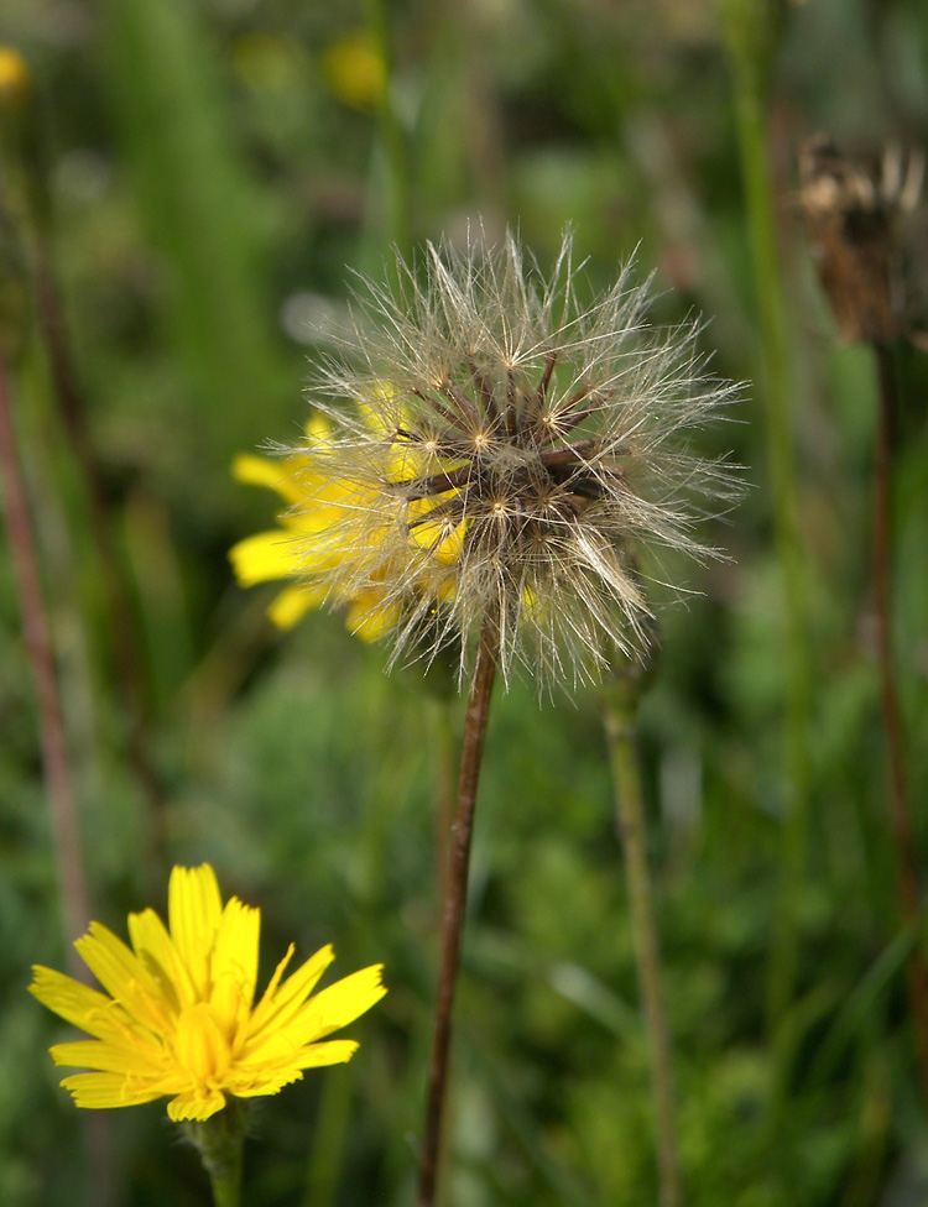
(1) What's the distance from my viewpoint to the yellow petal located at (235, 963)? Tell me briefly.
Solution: Estimated at 146 millimetres.
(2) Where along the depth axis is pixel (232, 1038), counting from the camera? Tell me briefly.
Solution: About 145 millimetres.
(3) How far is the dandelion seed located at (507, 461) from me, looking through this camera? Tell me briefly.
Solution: Somewhere near 139 millimetres.
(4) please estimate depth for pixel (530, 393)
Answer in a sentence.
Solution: Pixel (530, 393) sits about 146 millimetres away.
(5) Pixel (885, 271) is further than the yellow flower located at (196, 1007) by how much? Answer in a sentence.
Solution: It's 36 millimetres farther away.
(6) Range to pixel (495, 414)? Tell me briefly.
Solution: Around 143 millimetres.
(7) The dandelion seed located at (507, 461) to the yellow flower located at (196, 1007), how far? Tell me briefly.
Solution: Just about 48 millimetres.
